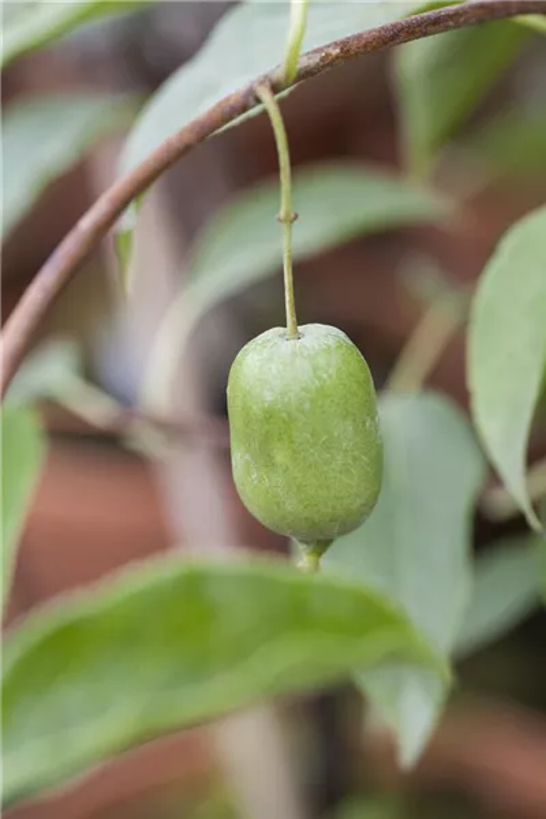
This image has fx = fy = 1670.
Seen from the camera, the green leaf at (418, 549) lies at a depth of 28.1 cm.
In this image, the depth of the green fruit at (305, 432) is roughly 18.8 cm.
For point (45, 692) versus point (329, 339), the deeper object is point (329, 339).
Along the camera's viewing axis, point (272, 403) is 18.9 cm out.
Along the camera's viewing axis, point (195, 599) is 16.7 cm out.
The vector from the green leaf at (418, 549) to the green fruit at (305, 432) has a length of 9.8 cm.
